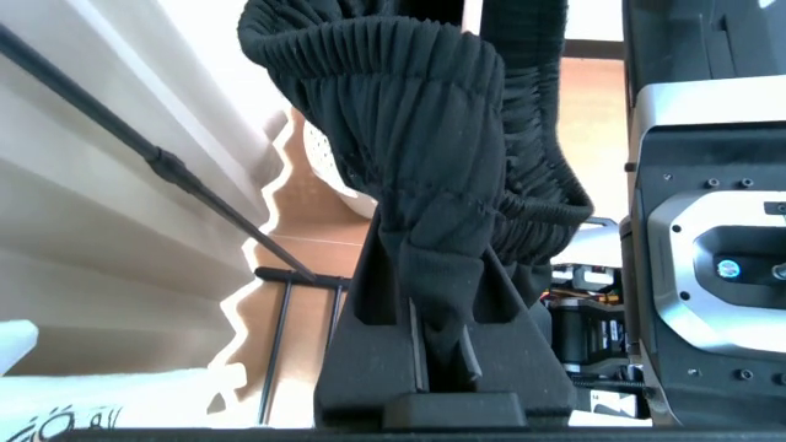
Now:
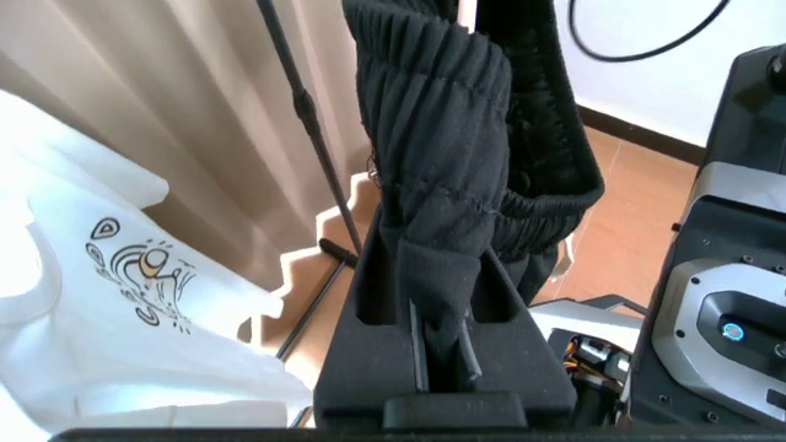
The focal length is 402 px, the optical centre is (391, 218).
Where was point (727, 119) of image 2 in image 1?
[640, 31]
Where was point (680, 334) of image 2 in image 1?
[685, 296]
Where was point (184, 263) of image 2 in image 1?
[99, 407]
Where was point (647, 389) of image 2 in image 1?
[674, 368]
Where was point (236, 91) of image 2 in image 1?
[75, 167]
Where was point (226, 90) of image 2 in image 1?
[59, 174]
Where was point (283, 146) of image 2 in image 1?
[168, 196]
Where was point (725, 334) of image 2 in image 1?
[722, 275]
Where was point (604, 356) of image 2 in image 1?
[570, 274]
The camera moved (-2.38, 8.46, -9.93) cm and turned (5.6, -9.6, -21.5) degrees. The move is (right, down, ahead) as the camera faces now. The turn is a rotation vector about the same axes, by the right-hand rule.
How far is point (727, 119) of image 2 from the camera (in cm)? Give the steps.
In image 1: (640, 31)
Lens distortion: small
With the camera's turn undone = (640, 31) rotated by (-5.6, 9.6, 21.5) degrees = (787, 180)
Parallax in y = 180 - 119 = 61 px
Pixels from centre = 180 - 218 = -38 px
Depth = (focal length × move down - pixels from centre × move ahead) / parallax = (402 × 8.46 - (-38) × (-9.93)) / 61 = (3400.92 - 377.34) / 61 = 3023.58 / 61 = 49.6 cm
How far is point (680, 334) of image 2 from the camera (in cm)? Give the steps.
In image 1: (685, 296)
Lens distortion: small
With the camera's turn undone = (685, 296) rotated by (-5.6, 9.6, 21.5) degrees = (748, 490)
Parallax in y = 490 - 334 = 156 px
Pixels from centre = 490 - 218 = 272 px
Depth = (focal length × move down - pixels from centre × move ahead) / parallax = (402 × 8.46 - 272 × (-9.93)) / 156 = (3400.92 - (-2700.96)) / 156 = 6101.88 / 156 = 39.1 cm
